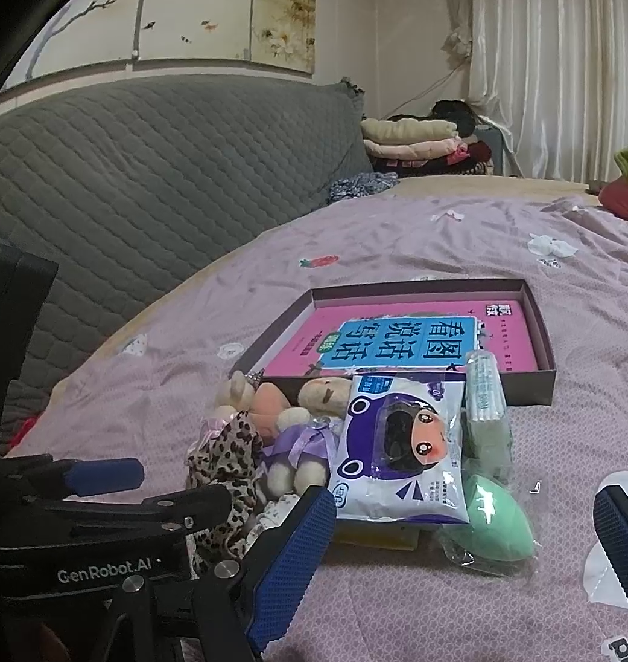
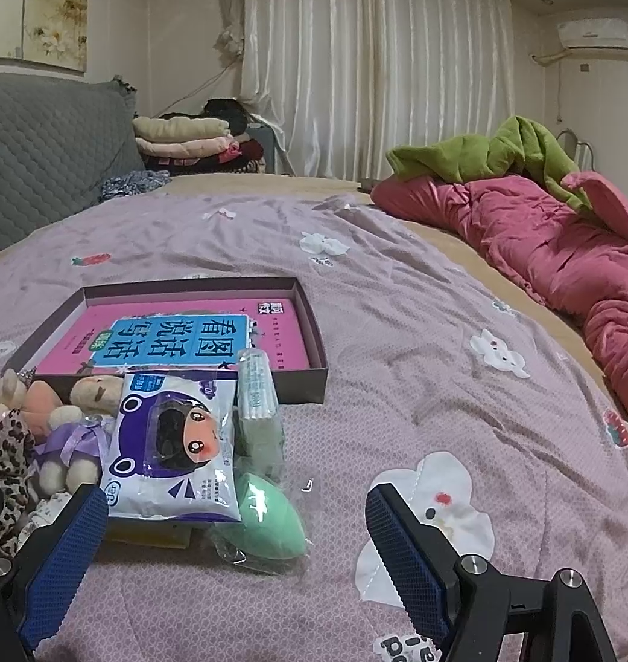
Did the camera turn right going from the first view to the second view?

yes

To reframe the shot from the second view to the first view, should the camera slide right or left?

left

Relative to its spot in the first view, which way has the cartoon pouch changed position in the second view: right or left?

left

